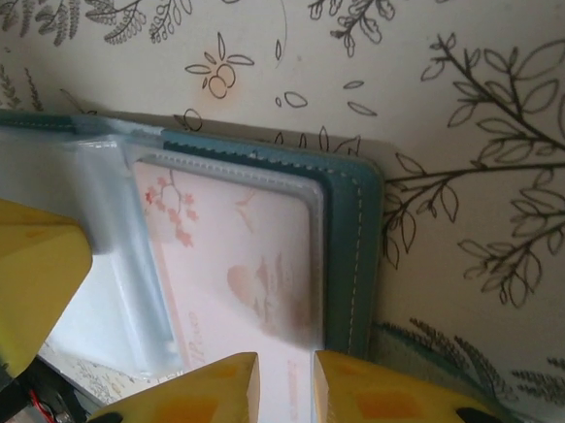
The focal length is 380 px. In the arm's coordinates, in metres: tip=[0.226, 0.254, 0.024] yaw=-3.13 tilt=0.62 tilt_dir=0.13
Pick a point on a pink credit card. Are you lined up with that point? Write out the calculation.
Pink credit card: at (251, 273)
Spot straight below the gripper: (299, 352)
Offset right in the image: about -0.014 m
Offset up in the image: about 0.020 m
Image right, in the arm's axes = (cos(yaw), sin(yaw)) = (cos(-3.13), sin(-3.13)) = (-1.000, -0.012)
Image up, in the arm's axes = (-sin(yaw), cos(yaw)) = (0.012, -1.000)
Move = offset right * image right + offset up * image up = -0.014 * (-1.000, -0.012) + 0.020 * (0.012, -1.000) = (0.014, -0.020) m
Target = tip + move = (0.226, 0.254) + (0.014, -0.020) = (0.240, 0.234) m
Length of the move = sqrt(0.014^2 + (-0.020)^2) = 0.024 m
Lined up (within 0.02 m)? 0.024 >= 0.02, so no
